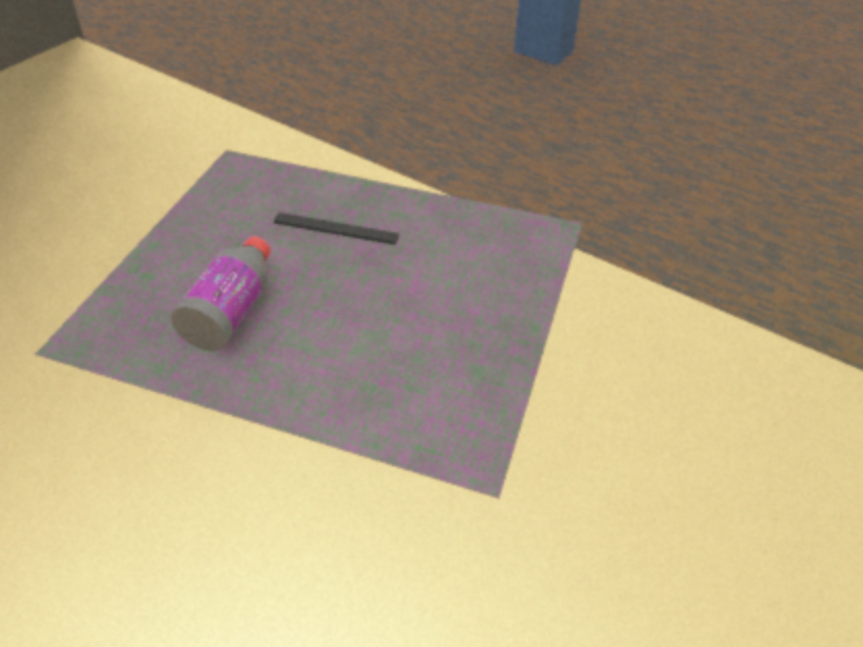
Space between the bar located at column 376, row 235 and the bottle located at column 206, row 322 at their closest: 79 mm
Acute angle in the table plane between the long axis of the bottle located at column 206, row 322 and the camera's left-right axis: 72 degrees
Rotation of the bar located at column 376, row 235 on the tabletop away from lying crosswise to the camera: 14 degrees
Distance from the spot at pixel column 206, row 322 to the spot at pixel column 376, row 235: 249 mm
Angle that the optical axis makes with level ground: 46 degrees
